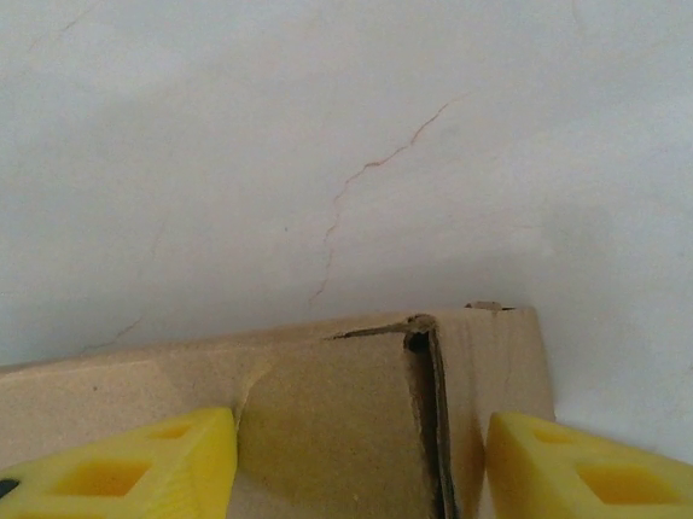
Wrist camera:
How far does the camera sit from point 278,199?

0.265 m

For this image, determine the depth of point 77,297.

0.341 m

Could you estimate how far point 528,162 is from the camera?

0.209 m

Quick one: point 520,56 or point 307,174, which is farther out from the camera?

point 307,174

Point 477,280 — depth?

0.221 m

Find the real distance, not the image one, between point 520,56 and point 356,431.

0.192 m

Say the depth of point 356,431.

0.077 m

